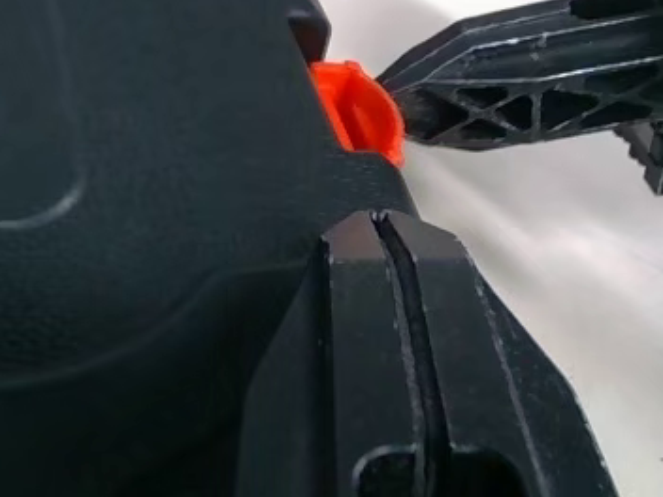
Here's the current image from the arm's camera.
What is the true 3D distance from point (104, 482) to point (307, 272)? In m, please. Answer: Somewhere around 0.032 m.
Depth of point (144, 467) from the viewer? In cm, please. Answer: About 8.4 cm.
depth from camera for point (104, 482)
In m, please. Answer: 0.083 m, roughly.
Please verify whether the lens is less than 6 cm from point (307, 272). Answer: No
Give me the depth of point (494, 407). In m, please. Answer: It's roughly 0.063 m from the lens.
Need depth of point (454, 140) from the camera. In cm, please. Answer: The camera is 17.4 cm from point (454, 140).
